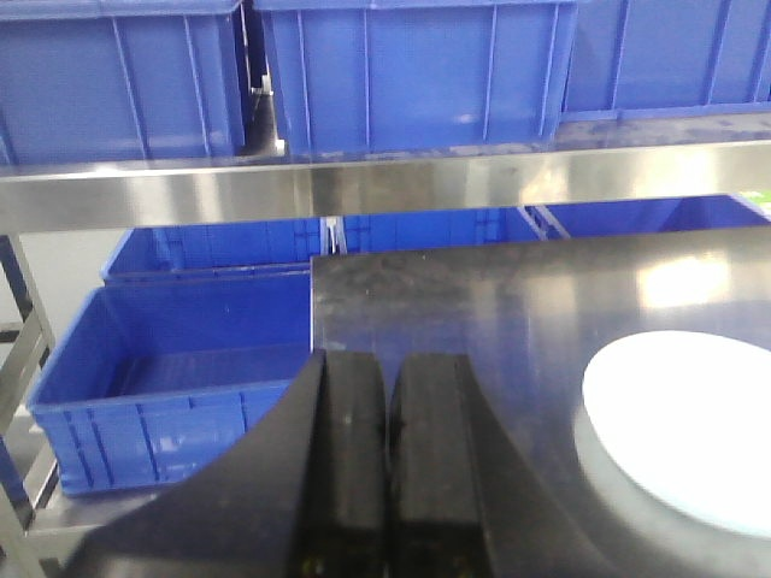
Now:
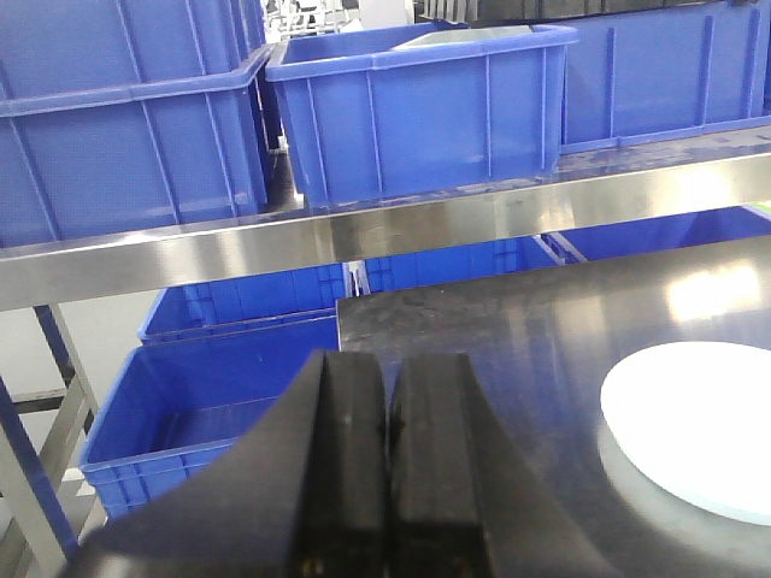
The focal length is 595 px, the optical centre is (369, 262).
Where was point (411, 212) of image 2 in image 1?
[398, 170]
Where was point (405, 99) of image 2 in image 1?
[402, 46]
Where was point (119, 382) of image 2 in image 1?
[76, 322]
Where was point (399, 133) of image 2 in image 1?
[393, 82]
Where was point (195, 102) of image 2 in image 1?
[172, 26]
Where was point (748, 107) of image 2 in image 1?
[755, 91]
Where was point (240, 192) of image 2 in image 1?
[216, 130]
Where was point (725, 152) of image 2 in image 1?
[727, 135]
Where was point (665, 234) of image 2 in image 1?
[647, 217]
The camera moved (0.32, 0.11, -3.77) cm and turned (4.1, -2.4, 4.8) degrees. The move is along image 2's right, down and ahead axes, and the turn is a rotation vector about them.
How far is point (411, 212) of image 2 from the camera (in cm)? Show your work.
Same point in image 1: (398, 170)
Lens distortion: small
Corrected for the turn = (398, 170) rotated by (-4.1, 2.4, -4.8) degrees = (417, 210)
Disparity in x = 417 - 411 = 6 px, too small to triangulate
Depth by eye: about 65.5 cm
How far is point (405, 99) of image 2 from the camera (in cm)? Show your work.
Same point in image 1: (402, 46)
Lens distortion: small
Corrected for the turn = (402, 46) rotated by (-4.1, 2.4, -4.8) degrees = (410, 90)
Disparity in y = 90 - 99 = -9 px, too small to triangulate
Depth by eye: about 66.8 cm
